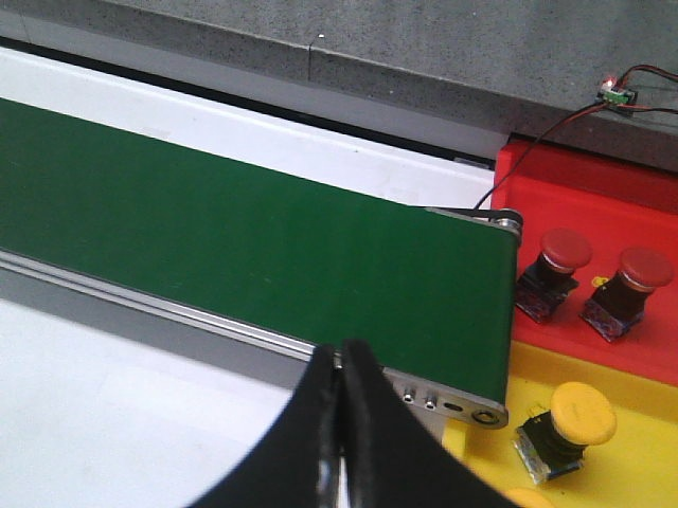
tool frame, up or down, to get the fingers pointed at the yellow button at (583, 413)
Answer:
Down.
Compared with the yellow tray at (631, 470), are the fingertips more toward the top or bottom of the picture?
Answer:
Top.
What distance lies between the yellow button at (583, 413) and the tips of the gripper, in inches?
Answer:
Roughly 10 inches.
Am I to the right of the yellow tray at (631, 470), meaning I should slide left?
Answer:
no
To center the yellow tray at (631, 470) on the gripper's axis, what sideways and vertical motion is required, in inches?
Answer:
8 inches right, 8 inches down.
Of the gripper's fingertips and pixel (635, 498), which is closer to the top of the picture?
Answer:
The gripper's fingertips.
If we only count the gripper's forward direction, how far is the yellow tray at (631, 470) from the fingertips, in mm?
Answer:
Roughly 184 millimeters.
